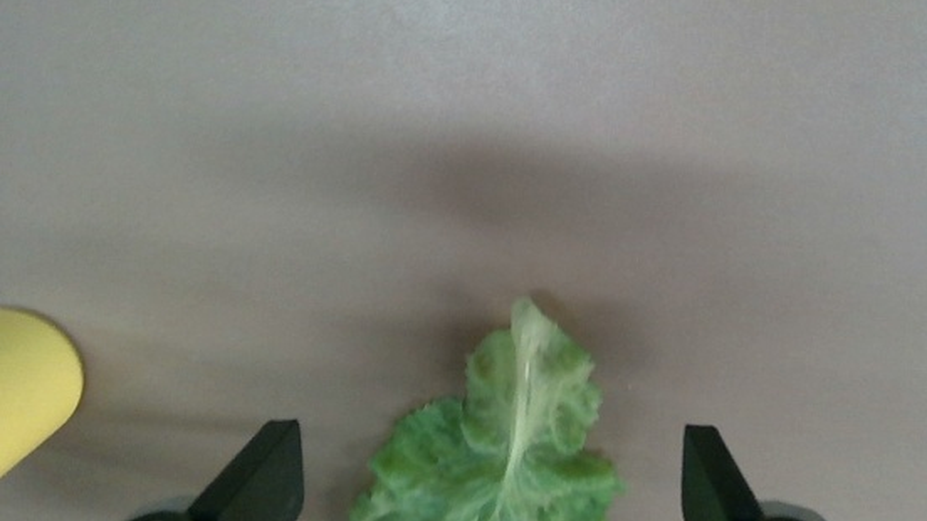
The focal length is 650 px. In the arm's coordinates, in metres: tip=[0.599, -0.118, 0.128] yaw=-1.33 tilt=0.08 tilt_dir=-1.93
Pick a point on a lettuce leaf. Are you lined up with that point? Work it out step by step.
Lettuce leaf: pixel (482, 503)
Going straight down, the gripper lands at: (494, 291)
Gap right in the picture ≈ -0.008 m
Gap up in the picture ≈ -0.094 m
Picture right, in the arm's axes = (cos(yaw), sin(yaw)) = (cos(-1.33), sin(-1.33)) = (0.238, -0.971)
Picture up, in the arm's axes = (-sin(yaw), cos(yaw)) = (0.971, 0.238)
Move = gap right * picture right + gap up * picture up = -0.008 * (0.238, -0.971) + (-0.094) * (0.971, 0.238) = (-0.093, -0.015) m
Goal = tip + move = (0.599, -0.118) + (-0.093, -0.015) = (0.506, -0.133) m
Distance to move = sqrt((-0.093)^2 + (-0.015)^2) = 0.094 m
Lined up (within 0.02 m)? 0.094 >= 0.02, so no
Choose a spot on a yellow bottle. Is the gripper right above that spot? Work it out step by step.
Yellow bottle: pixel (39, 357)
Going straight down, the gripper lands at: (494, 291)
Gap right in the picture ≈ -0.186 m
Gap up in the picture ≈ -0.016 m
Picture right, in the arm's axes = (cos(yaw), sin(yaw)) = (cos(-1.33), sin(-1.33)) = (0.238, -0.971)
Picture up, in the arm's axes = (-sin(yaw), cos(yaw)) = (0.971, 0.238)
Move = gap right * picture right + gap up * picture up = -0.186 * (0.238, -0.971) + (-0.016) * (0.971, 0.238) = (-0.060, 0.177) m
Goal = tip + move = (0.599, -0.118) + (-0.060, 0.177) = (0.539, 0.059) m
Distance to move = sqrt((-0.060)^2 + 0.177^2) = 0.187 m
Lined up (within 0.02 m)? 0.187 >= 0.02, so no
